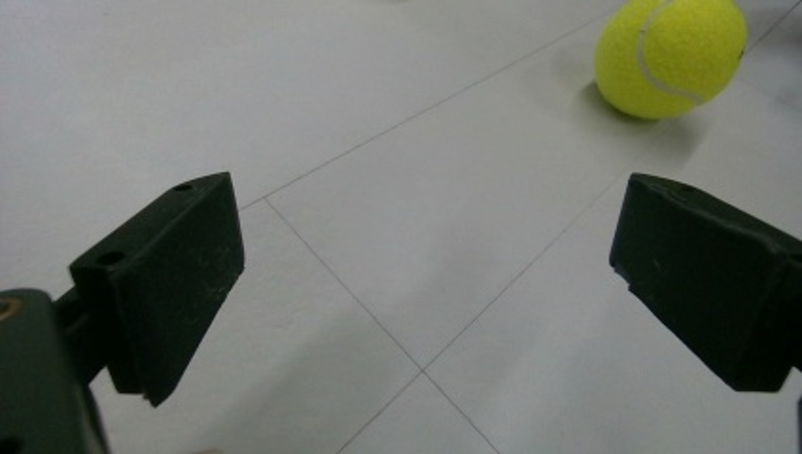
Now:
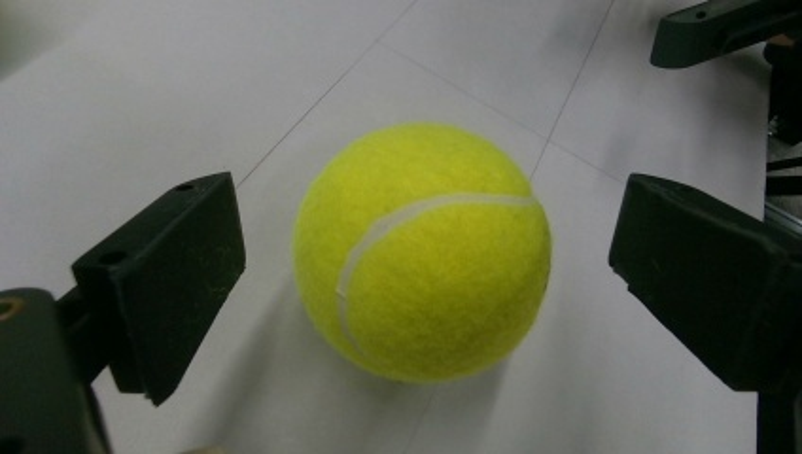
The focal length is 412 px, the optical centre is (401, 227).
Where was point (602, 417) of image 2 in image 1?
[763, 187]
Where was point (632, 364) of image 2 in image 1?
[787, 174]
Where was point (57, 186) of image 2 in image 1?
[463, 28]
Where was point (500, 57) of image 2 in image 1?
hidden
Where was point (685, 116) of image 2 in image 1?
out of view
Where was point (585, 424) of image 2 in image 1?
[750, 185]
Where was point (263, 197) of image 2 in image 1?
[556, 53]
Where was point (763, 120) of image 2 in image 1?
out of view
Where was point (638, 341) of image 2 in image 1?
[793, 167]
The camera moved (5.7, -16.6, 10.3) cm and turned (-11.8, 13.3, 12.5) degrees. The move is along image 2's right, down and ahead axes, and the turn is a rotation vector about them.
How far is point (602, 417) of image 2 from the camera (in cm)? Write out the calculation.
In image 1: (763, 187)
Lens distortion: small
With the camera's turn undone = (763, 187) rotated by (11.8, -13.3, -12.5) degrees = (612, 50)
Shift in y = 50 − 417 = -367 px
Pixels from centre = 50 − 227 = -177 px
Depth = (focal length × move down − pixels from centre × move ahead) / shift = (412 × (-16.6) − (-177) × 10.3) / (-367) = (-6839.2 − (-1823.1)) / (-367) = -5016.1 / (-367) = 13.7 cm
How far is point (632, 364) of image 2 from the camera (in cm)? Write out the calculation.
In image 1: (787, 174)
Lens distortion: small
With the camera's turn undone = (787, 174) rotated by (11.8, -13.3, -12.5) degrees = (629, 35)
Shift in y = 35 − 364 = -329 px
Pixels from centre = 35 − 227 = -192 px
Depth = (focal length × move down − pixels from centre × move ahead) / shift = (412 × (-16.6) − (-192) × 10.3) / (-329) = (-6839.2 − (-1977.6)) / (-329) = -4861.6 / (-329) = 14.8 cm
